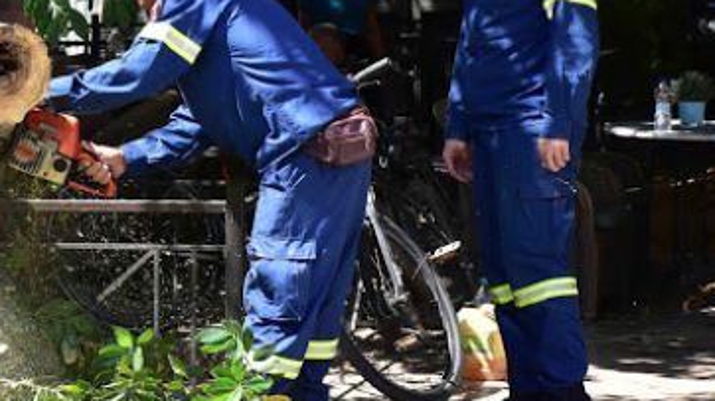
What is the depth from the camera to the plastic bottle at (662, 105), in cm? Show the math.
Opposite edges: (663, 79), (662, 131)
True size across the view ≈ 24.0 cm
Size in the image = sqrt((663 - 662)^2 + (131 - 79)^2) = 52 px
Focal length ≈ 3420 px
Distance from the camera = focal length * true size / size in the image = 3420 * 24.0 / 52 = 1578.5 cm
